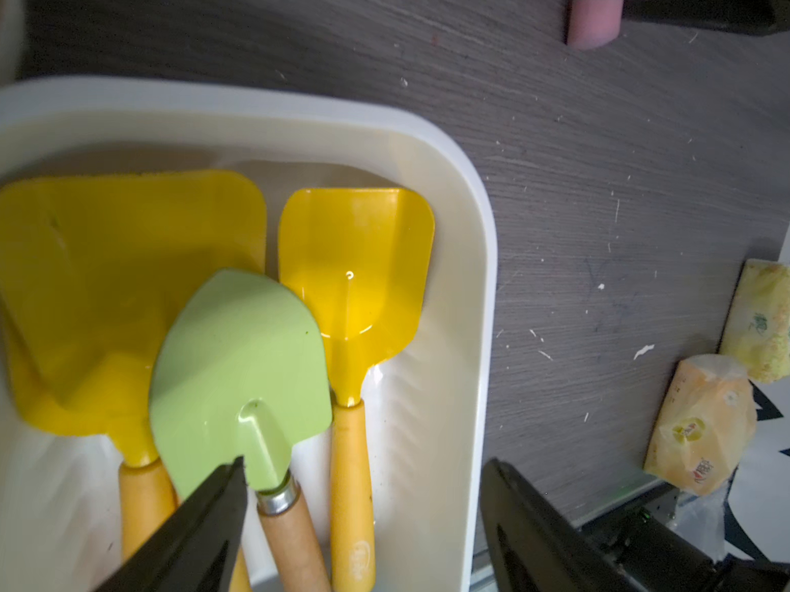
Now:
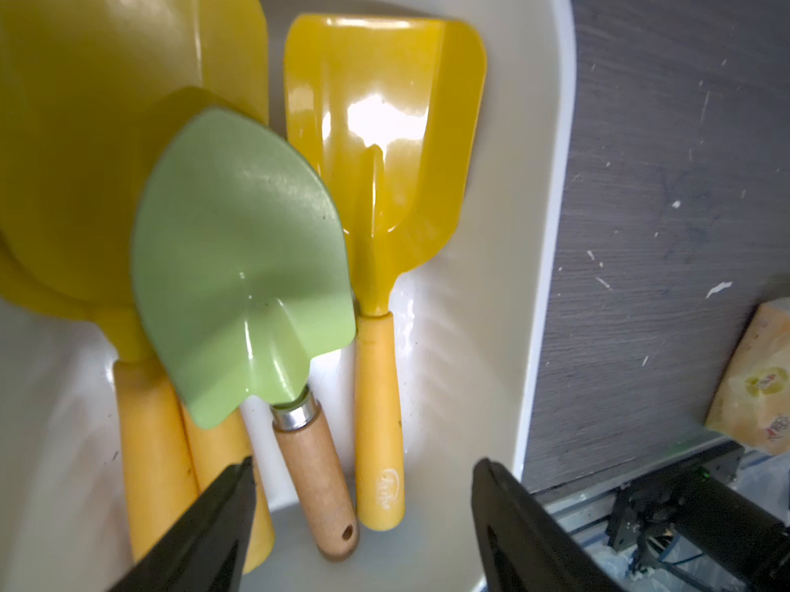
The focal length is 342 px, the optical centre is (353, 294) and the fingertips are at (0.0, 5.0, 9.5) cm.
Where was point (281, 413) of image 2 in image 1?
[266, 498]
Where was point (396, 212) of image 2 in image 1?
[366, 318]
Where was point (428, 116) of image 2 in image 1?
[390, 253]
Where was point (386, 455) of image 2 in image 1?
[358, 528]
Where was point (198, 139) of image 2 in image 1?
[210, 291]
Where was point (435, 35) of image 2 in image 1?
[394, 199]
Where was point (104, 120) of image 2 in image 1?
[133, 289]
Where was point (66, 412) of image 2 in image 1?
[74, 516]
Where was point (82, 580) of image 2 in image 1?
out of view
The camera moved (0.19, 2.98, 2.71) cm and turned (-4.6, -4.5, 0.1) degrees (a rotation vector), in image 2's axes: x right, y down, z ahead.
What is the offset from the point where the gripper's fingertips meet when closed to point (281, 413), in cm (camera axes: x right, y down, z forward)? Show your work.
In image 1: (266, 498)
Lens distortion: small, but non-square pixels can throw off triangulation
Estimated depth ≈ 13.7 cm
Right of the camera ≈ -2.9 cm
Down from the camera ≈ 4.5 cm
Offset = (right, down, depth) − fingertips = (-2.9, 4.5, 13.7) − (0.0, 5.0, 9.5) = (-2.9, -0.5, 4.2) cm
Between the fingers? no
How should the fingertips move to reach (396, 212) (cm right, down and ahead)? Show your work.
In image 1: (366, 318)
Lens distortion: small, but non-square pixels can throw off triangulation
Estimated depth ≈ 13.5 cm
Right of the camera ≈ 1.7 cm
Down from the camera ≈ -3.0 cm
Offset = (right, down, depth) − fingertips = (1.7, -3.0, 13.5) − (0.0, 5.0, 9.5) = (1.7, -8.0, 4.0) cm
Between the fingers? no
